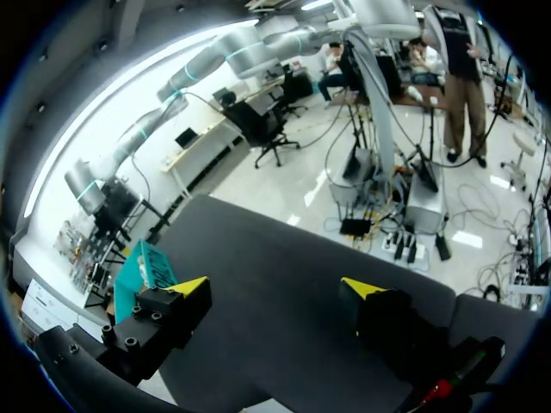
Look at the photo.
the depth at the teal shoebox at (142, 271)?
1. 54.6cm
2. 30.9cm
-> 1
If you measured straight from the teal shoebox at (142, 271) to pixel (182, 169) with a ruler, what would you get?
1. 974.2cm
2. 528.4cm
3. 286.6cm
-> 3
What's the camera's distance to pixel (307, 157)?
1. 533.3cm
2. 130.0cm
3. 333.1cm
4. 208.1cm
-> 4
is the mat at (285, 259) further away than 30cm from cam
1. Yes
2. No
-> 1
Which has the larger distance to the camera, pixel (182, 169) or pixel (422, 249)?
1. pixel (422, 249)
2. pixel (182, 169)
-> 2
